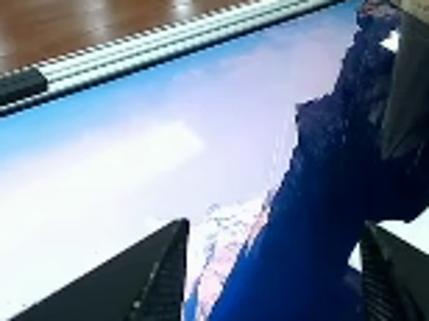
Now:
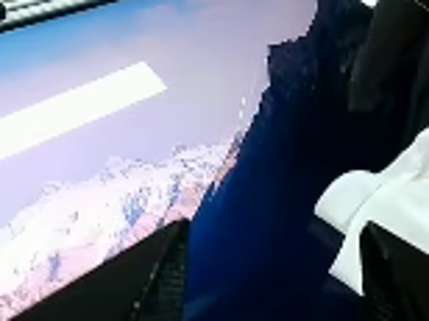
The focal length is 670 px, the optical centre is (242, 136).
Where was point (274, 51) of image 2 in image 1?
[301, 110]
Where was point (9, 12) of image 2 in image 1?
[50, 84]
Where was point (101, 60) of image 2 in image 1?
[136, 125]
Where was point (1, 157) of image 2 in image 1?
[43, 224]
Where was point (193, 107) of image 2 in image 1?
[225, 166]
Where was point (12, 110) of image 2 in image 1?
[53, 178]
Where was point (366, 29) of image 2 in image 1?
[392, 80]
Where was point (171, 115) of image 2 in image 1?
[204, 175]
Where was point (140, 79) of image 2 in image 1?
[174, 142]
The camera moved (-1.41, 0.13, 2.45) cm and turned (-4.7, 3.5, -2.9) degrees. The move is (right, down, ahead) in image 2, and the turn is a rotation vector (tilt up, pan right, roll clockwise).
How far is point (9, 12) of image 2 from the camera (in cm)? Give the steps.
Match in image 1: (50, 84)
Lens distortion: small
With the camera's turn undone = (50, 84) rotated by (4.7, -3.5, 2.9) degrees = (7, 16)
Shift in y = 16 - 12 = 4 px, too small to triangulate
Depth by eye ≈ 96.2 cm
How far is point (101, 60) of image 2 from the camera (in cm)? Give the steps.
Match in image 1: (136, 125)
Lens distortion: small
With the camera's turn undone = (136, 125) rotated by (4.7, -3.5, 2.9) degrees = (95, 63)
Shift in x = 95 - 101 = -6 px, too small to triangulate
Depth by eye ≈ 93.1 cm
